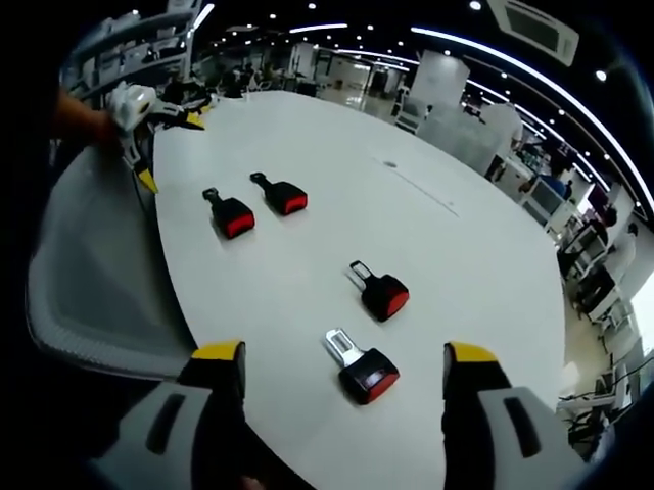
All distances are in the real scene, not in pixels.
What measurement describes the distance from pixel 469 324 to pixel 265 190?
407 millimetres

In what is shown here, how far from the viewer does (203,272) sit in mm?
244

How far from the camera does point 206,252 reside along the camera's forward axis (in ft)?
0.869

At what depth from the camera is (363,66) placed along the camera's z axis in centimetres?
384.4

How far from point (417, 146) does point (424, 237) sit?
2.254 ft

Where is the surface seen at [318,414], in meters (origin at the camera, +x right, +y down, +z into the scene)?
(-0.016, 0.160, 0.164)

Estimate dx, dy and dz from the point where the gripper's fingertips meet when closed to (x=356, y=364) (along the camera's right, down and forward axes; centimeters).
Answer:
(1.7, 5.0, 6.3)

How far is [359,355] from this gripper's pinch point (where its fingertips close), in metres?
0.104

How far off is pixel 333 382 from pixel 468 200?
64.8 cm

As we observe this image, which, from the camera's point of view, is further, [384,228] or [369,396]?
[384,228]

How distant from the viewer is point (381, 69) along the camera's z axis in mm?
3750

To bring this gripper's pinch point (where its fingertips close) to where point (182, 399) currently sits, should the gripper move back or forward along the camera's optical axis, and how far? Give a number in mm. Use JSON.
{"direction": "back", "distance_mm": 83}

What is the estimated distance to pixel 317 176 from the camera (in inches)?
18.04

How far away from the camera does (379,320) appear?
0.250 metres

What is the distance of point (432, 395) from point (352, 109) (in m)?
1.463

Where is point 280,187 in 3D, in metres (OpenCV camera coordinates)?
(-0.093, -0.108, 0.354)

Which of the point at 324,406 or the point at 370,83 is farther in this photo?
the point at 370,83

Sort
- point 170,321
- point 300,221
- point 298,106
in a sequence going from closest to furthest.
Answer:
1. point 170,321
2. point 300,221
3. point 298,106

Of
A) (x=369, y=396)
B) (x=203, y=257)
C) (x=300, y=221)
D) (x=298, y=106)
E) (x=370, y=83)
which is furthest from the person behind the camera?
(x=370, y=83)

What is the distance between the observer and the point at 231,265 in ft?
0.854

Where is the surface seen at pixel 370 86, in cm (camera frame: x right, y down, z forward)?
(87.9, -399.8, 411.9)

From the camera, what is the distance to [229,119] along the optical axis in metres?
0.703

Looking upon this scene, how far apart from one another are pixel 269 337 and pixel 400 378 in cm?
15.2

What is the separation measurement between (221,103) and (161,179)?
0.993 meters

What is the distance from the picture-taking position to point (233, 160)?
453 mm

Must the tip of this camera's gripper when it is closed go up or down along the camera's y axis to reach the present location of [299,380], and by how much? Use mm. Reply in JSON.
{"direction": "down", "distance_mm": 69}

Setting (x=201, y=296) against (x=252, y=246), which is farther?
(x=252, y=246)
